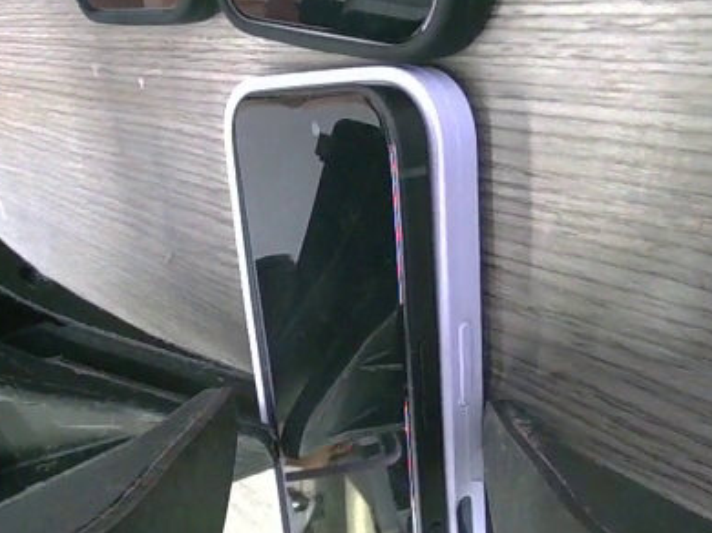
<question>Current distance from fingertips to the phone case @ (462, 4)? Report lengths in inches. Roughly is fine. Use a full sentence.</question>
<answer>The phone case @ (462, 4) lies roughly 3 inches from the fingertips.</answer>
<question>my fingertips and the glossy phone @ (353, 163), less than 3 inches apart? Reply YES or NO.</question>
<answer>YES</answer>
